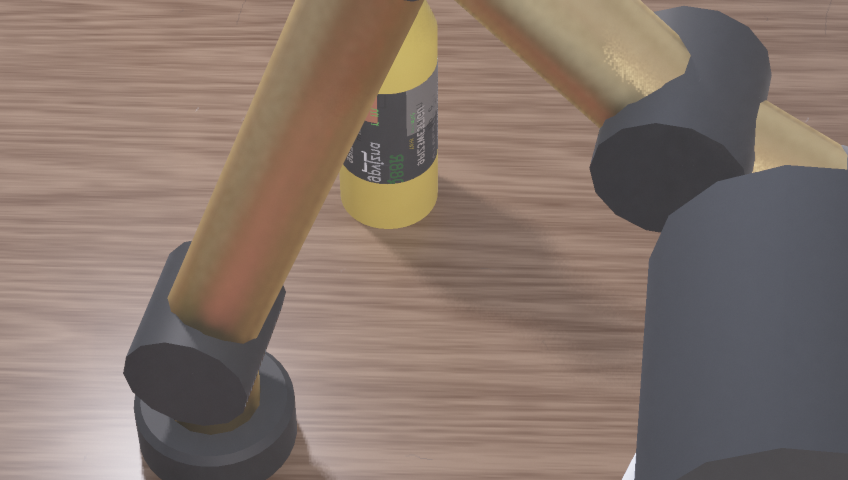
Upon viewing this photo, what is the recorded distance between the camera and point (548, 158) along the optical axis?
139.4 cm

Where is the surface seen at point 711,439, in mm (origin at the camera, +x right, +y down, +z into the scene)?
(62, 43, 481)

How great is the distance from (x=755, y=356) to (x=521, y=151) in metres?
0.912

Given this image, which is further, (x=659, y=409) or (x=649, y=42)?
(x=649, y=42)

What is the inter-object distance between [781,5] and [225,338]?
52.5 cm

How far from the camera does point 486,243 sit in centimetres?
134.7

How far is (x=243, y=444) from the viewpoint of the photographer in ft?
3.956

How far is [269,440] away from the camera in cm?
121.0

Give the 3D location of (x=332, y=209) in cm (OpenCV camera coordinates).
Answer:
(-5.6, -1.9, 136.6)

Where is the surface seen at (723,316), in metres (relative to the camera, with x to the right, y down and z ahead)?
(0.067, 0.017, 0.503)

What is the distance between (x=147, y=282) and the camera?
1.328 metres

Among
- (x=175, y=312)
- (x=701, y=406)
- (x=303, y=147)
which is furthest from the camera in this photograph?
(x=175, y=312)

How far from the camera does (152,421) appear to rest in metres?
1.216

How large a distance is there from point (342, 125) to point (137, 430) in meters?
0.293

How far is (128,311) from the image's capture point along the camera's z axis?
4.309 ft

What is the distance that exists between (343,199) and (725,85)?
0.460 meters

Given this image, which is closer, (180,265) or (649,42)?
(649,42)

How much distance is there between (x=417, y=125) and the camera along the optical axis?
1.297 metres

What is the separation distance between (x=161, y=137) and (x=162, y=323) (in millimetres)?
281

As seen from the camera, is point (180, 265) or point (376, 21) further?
point (180, 265)

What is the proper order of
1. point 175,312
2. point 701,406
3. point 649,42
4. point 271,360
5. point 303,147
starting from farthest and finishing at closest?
1. point 271,360
2. point 175,312
3. point 303,147
4. point 649,42
5. point 701,406

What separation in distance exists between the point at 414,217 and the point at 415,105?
0.095 m

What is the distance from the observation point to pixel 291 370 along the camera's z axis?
1.284 m
